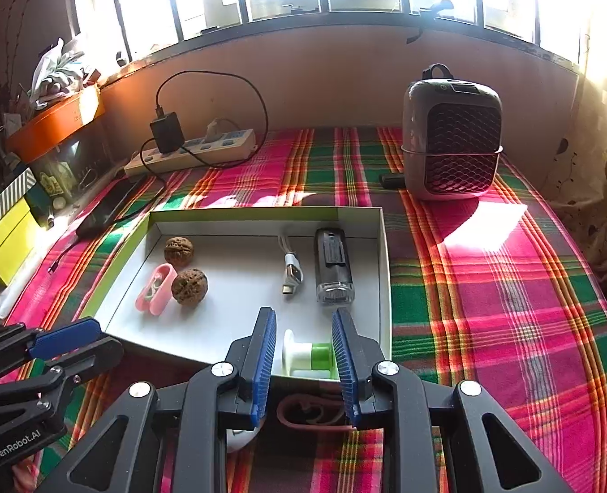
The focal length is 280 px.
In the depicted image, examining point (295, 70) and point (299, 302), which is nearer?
point (299, 302)

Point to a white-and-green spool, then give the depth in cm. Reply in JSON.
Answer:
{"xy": [310, 354], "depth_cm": 15.0}

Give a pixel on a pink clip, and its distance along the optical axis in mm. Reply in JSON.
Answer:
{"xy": [155, 289], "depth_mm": 215}

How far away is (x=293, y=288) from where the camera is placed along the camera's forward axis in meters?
0.216

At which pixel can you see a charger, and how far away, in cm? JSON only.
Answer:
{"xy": [166, 133], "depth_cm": 40.7}

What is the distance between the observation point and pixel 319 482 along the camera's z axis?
11.4cm

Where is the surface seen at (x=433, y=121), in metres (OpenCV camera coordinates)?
(0.120, -0.116, 0.216)

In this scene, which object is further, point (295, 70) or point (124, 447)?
point (295, 70)

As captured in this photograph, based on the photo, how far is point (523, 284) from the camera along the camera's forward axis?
7.39 inches

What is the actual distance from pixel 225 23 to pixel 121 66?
258mm

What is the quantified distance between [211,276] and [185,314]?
4.3cm

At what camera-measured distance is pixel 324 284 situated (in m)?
0.194

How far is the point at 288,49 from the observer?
38.5 centimetres

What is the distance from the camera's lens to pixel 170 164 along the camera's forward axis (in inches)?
16.56

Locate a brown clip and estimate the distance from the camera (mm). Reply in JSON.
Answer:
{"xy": [303, 413], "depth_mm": 139}

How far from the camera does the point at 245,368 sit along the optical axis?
79mm

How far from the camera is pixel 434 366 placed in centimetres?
15.7

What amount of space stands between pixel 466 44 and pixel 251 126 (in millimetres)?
435

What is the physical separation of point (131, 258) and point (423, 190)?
307 millimetres

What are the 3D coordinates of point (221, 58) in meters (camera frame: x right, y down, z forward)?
(-0.149, -0.344, 0.404)

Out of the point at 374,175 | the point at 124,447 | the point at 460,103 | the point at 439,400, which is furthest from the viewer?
the point at 374,175

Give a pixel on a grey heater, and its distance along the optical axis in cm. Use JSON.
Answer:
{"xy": [456, 135], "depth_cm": 22.0}

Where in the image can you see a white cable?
(292,271)
